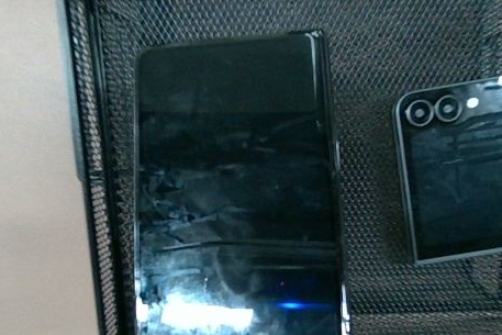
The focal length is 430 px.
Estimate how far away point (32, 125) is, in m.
0.334
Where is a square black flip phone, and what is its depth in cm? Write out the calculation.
Position in the image: (476, 142)
Opposite edges: (470, 82), (493, 251)
Span in pixels = sqrt((493 - 470)**2 + (251 - 82)**2) = 171 px
Real span ~ 8.0 cm
Depth = focal length * real span / span in pixels = 430 * 8.0 / 171 = 20.1 cm
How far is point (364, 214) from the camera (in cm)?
30.3
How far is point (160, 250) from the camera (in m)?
0.144
